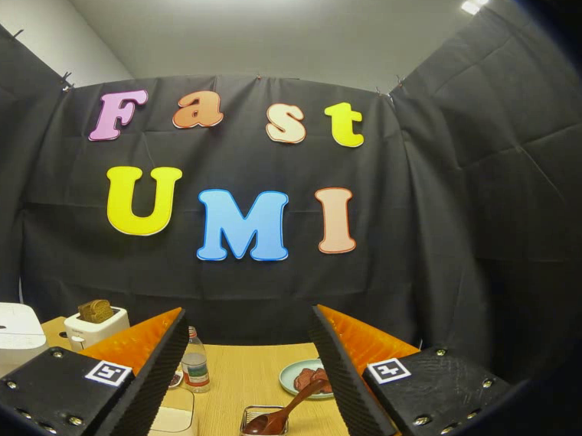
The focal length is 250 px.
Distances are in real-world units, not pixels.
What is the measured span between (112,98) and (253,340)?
1.48m

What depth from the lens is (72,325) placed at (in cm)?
38.0

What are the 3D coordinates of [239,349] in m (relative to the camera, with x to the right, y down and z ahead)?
(-0.151, 0.508, 0.712)

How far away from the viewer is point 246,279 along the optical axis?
0.93 metres

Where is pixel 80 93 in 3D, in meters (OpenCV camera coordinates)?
(-1.150, -0.806, 0.835)

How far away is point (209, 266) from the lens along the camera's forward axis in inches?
35.84

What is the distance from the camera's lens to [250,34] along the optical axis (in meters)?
1.80

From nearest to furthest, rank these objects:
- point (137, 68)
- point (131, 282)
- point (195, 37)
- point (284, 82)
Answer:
point (131, 282), point (284, 82), point (195, 37), point (137, 68)

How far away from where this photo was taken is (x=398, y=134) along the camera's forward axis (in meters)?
1.20

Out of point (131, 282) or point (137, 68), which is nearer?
point (131, 282)

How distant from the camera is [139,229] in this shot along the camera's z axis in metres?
0.86

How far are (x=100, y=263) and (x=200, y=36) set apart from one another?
256.2 centimetres

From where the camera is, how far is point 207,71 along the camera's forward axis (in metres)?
2.38

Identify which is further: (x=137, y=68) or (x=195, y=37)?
(x=137, y=68)

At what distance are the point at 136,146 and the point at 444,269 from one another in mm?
1444

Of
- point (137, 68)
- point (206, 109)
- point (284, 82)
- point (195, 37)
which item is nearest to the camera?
point (206, 109)

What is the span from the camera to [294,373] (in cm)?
55.3

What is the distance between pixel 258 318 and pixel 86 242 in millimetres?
813

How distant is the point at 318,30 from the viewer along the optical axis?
1738mm

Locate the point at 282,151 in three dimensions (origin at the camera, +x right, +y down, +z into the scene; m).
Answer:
(-0.033, -0.335, 1.078)

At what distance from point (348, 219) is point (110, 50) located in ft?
10.37

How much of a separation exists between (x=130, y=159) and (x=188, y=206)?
0.37 m

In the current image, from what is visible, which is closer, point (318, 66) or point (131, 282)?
point (131, 282)
